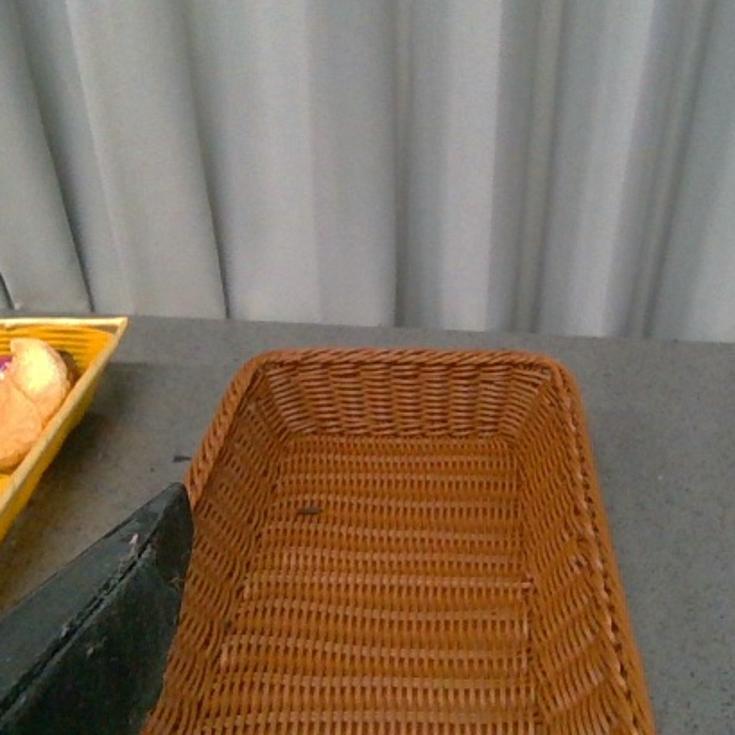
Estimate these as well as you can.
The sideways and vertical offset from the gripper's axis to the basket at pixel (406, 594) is 1.3 cm left and 26.6 cm down.
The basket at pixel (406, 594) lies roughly 34.0 cm from the fingertips.
